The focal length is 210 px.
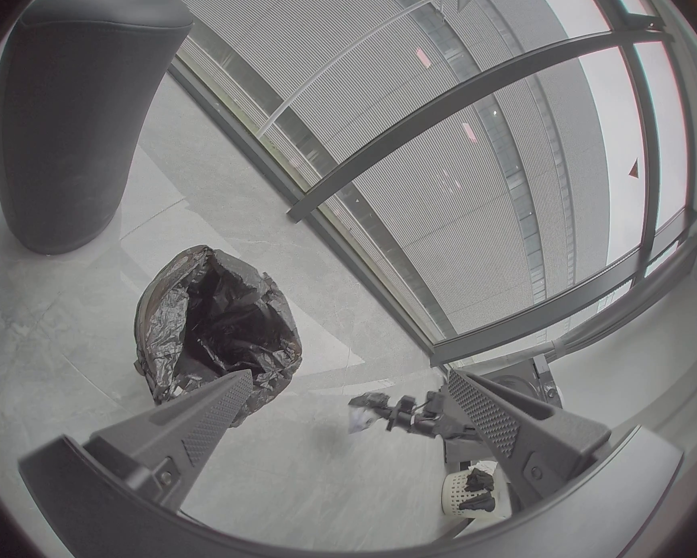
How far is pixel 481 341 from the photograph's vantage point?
1367mm

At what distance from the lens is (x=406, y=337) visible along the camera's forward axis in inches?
53.70

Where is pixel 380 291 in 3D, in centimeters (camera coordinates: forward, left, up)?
(119.7, -18.1, -6.9)

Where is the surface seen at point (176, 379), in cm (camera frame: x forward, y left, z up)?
(18.6, 19.8, -11.8)

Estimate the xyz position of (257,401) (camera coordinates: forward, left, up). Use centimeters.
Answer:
(25.2, 12.6, -17.0)

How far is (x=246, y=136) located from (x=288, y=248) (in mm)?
558

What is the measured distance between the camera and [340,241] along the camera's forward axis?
106.0 cm

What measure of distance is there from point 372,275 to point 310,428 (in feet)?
2.74

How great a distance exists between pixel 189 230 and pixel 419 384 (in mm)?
1450

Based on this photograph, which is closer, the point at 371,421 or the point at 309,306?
the point at 371,421

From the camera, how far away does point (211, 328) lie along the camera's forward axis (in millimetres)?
341

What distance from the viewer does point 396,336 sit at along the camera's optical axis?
1.26 metres

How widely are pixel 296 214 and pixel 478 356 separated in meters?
1.68

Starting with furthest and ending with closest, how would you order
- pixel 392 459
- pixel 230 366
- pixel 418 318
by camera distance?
pixel 418 318 > pixel 392 459 > pixel 230 366

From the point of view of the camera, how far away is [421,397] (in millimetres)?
1196

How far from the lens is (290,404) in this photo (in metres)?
0.54

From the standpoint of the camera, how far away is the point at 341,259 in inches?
43.15

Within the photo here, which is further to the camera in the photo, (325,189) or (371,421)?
(325,189)

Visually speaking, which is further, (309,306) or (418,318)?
(418,318)

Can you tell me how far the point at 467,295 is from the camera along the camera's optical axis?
1235mm

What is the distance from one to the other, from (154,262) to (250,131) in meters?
0.74

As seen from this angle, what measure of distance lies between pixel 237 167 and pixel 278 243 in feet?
1.23

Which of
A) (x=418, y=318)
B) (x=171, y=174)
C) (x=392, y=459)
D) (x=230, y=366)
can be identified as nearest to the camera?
(x=230, y=366)
